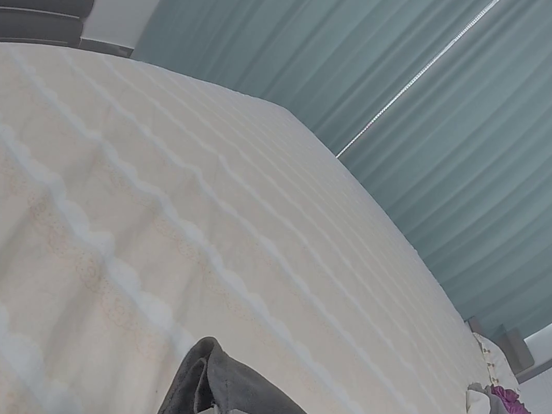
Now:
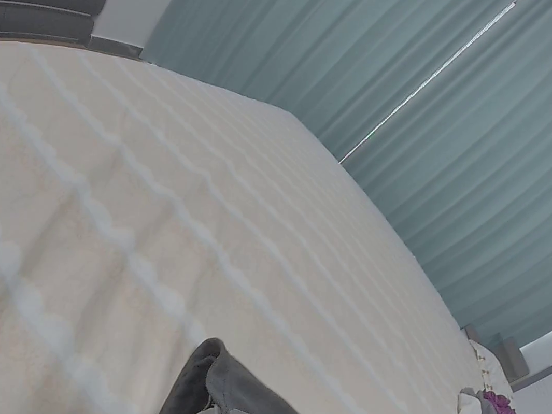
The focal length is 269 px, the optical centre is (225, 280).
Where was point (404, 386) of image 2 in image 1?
[413, 388]
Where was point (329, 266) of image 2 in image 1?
[332, 264]
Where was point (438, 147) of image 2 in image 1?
[436, 138]
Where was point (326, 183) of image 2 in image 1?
[324, 177]
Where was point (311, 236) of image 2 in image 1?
[311, 233]
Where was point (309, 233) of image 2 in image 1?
[308, 229]
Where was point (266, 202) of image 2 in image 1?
[262, 198]
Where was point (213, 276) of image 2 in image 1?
[204, 281]
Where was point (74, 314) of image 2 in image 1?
[44, 332]
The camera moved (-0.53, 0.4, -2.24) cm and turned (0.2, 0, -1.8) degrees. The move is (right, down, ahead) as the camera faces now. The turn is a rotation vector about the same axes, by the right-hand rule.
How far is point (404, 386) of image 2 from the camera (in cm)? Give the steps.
Same point in image 1: (413, 388)
Lens distortion: too large to triangulate
Depth ≈ 34.0 cm
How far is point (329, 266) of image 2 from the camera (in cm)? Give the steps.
Same point in image 1: (332, 264)
Lens distortion: small
With the camera's turn undone = (332, 264) rotated by (-0.2, 0, 1.8) degrees = (332, 268)
Parallax in x = 332 − 329 = 3 px, too small to triangulate
Depth ≈ 38.0 cm
